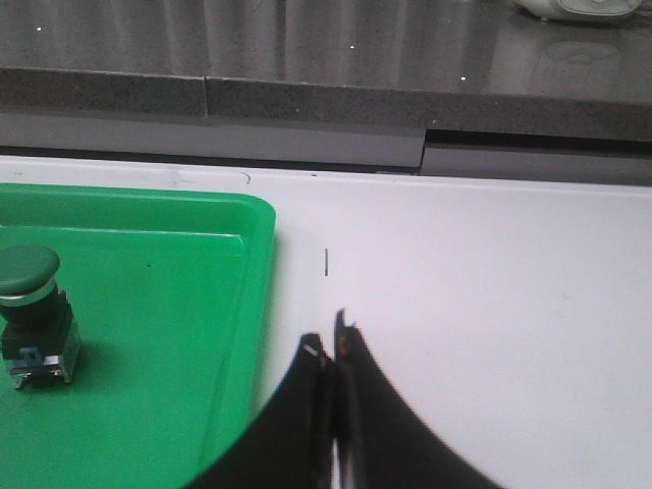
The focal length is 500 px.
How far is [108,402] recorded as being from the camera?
0.906 ft

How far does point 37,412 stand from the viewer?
269 millimetres

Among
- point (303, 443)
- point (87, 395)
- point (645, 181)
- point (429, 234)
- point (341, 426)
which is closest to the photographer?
point (303, 443)

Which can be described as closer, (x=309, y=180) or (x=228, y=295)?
(x=228, y=295)

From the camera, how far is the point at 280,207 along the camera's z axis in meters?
0.471

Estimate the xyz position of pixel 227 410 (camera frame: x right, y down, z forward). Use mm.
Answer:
(-47, 87, 248)

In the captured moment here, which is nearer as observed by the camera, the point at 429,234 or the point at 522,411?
the point at 522,411

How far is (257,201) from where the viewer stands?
41.7 cm

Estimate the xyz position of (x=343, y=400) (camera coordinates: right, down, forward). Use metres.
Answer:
(0.004, 0.029, 0.086)

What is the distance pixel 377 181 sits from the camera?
527 mm

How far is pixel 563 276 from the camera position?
40.2 cm

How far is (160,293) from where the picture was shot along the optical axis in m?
0.354

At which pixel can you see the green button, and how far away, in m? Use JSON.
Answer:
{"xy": [31, 311], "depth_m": 0.255}

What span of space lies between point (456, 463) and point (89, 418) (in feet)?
0.838

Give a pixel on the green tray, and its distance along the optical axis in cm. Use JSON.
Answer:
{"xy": [153, 336], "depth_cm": 31.9}

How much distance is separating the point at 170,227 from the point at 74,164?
0.180 metres

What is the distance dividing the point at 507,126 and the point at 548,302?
208 millimetres

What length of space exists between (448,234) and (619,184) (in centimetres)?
24.8

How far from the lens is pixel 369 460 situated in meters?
0.066
